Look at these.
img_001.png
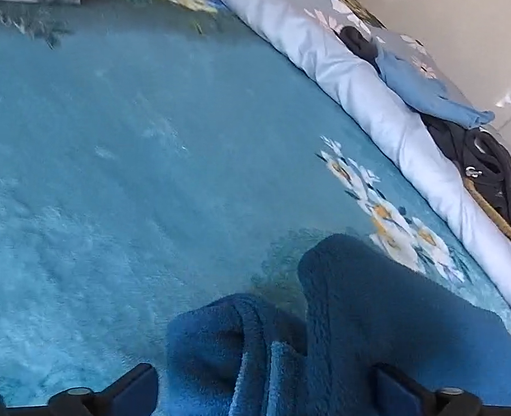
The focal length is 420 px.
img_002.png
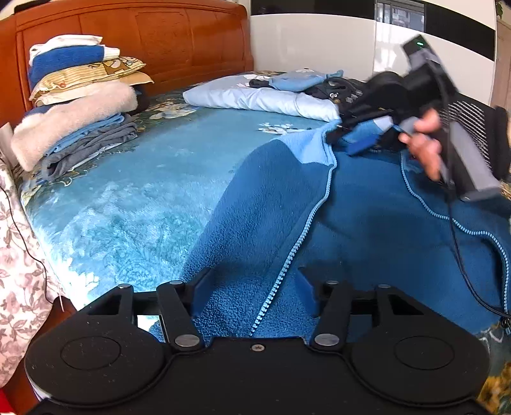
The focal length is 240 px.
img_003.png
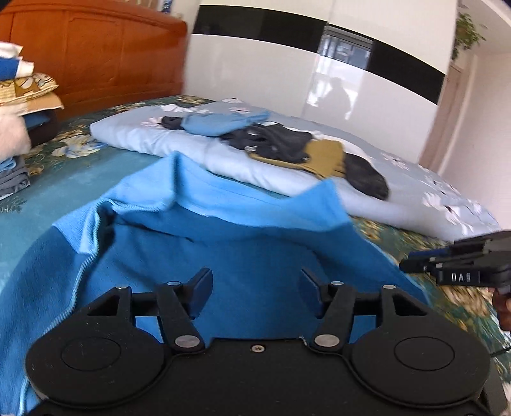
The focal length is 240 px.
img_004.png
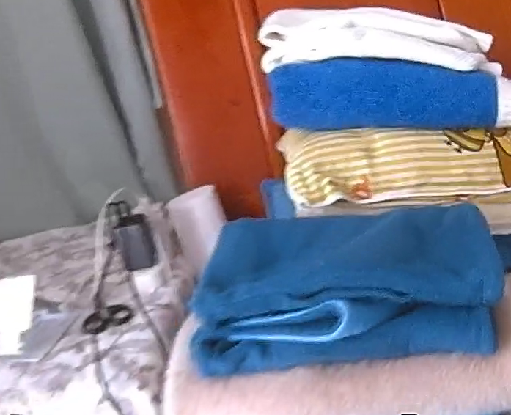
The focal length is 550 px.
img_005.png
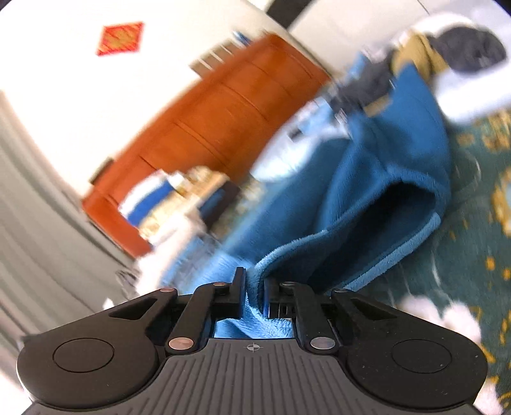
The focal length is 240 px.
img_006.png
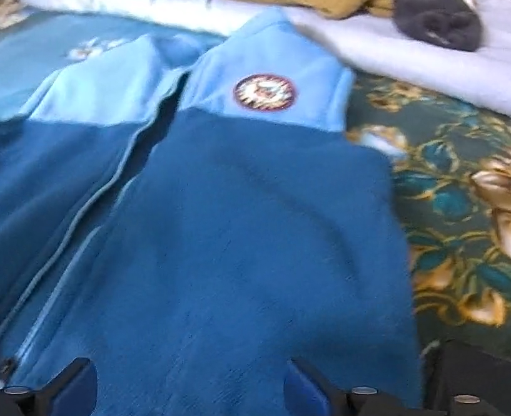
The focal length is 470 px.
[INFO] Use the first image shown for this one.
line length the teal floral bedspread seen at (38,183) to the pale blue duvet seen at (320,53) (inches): 18.4
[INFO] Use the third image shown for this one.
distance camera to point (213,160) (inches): 21.7
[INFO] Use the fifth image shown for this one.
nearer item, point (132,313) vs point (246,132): point (132,313)
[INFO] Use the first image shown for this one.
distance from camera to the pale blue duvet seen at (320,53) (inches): 22.7
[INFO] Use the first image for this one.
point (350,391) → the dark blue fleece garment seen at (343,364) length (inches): 0.4
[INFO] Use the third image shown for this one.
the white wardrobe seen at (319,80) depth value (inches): 61.3
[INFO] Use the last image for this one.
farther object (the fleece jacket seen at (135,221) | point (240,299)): fleece jacket seen at (135,221)
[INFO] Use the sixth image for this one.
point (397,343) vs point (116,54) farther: point (116,54)
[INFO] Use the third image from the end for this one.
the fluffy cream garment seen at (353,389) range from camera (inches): 16.5
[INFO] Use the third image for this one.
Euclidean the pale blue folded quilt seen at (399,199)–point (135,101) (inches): 54.4
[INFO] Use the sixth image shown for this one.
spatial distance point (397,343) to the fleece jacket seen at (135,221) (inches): 7.2
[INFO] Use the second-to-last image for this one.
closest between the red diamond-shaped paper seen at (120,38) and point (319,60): red diamond-shaped paper seen at (120,38)
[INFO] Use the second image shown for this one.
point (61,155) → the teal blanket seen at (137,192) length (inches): 10.3
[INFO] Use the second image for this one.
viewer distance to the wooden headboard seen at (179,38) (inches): 38.6
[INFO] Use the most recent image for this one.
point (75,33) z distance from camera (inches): 28.1
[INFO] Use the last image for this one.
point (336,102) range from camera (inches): 16.4
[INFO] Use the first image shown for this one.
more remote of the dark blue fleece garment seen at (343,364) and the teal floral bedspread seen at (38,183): teal floral bedspread
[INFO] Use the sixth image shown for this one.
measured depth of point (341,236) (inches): 11.0
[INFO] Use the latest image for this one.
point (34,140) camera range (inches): 15.3
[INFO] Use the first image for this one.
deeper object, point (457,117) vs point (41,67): point (457,117)
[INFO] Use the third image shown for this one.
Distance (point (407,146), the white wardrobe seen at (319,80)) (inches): 34.6
